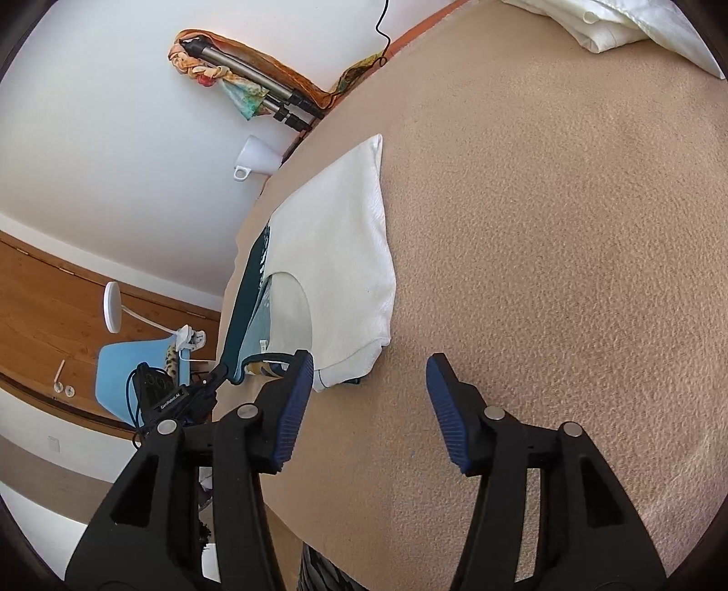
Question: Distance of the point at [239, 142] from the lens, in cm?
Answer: 55.0 centimetres

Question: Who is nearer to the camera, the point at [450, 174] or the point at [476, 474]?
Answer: the point at [476, 474]

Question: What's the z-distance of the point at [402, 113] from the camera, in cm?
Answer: 21.6 centimetres

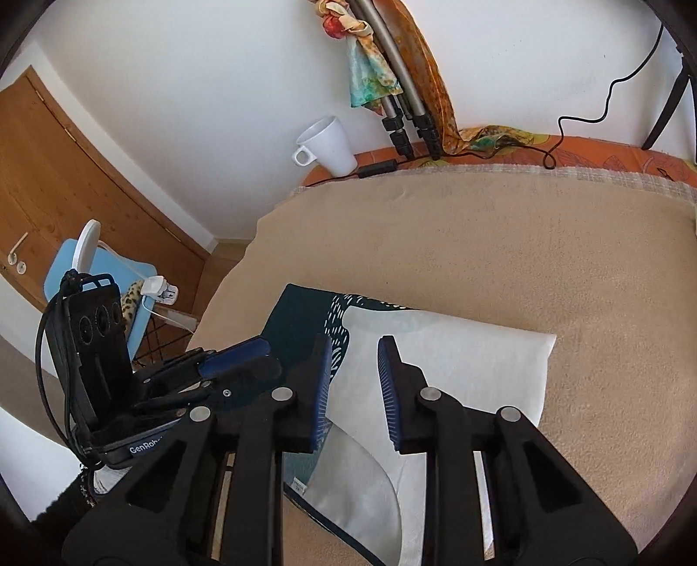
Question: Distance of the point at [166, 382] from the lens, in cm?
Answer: 15.3 centimetres

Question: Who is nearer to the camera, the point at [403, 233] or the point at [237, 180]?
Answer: the point at [403, 233]

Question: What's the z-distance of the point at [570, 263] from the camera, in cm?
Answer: 16.8 centimetres

